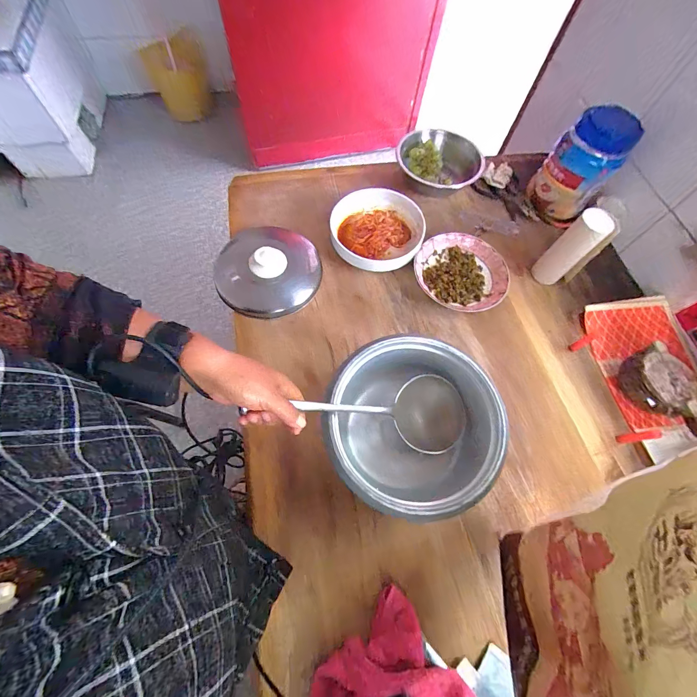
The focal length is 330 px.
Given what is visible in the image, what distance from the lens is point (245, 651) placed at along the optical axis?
404 millimetres

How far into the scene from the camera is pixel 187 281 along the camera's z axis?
917mm

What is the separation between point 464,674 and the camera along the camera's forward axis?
0.432m

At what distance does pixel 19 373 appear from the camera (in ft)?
0.722

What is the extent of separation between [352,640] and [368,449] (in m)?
0.252

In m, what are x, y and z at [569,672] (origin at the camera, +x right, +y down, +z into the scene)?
(0.213, 0.312, 0.317)

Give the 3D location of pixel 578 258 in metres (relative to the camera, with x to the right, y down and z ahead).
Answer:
(0.449, -0.176, 0.644)

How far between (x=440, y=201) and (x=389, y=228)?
0.164 m

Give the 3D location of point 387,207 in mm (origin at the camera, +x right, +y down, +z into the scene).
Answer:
(88, -318, 742)

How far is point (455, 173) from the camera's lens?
80.5cm

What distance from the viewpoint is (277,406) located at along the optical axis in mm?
379

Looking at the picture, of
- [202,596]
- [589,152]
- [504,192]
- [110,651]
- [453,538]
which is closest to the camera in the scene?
[110,651]

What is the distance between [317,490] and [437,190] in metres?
0.697

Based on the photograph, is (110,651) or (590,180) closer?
(110,651)

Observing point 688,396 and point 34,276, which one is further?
point 688,396

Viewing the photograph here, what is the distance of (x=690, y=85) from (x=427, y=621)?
1.077m

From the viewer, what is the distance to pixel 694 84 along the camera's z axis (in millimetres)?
643

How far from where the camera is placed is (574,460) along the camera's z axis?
57.2 cm

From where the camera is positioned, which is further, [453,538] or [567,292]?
[567,292]

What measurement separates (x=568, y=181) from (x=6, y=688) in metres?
1.002

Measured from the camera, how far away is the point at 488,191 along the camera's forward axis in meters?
0.807

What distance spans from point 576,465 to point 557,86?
984mm

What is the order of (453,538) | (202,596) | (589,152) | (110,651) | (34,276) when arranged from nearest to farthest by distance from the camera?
1. (110,651)
2. (202,596)
3. (34,276)
4. (453,538)
5. (589,152)
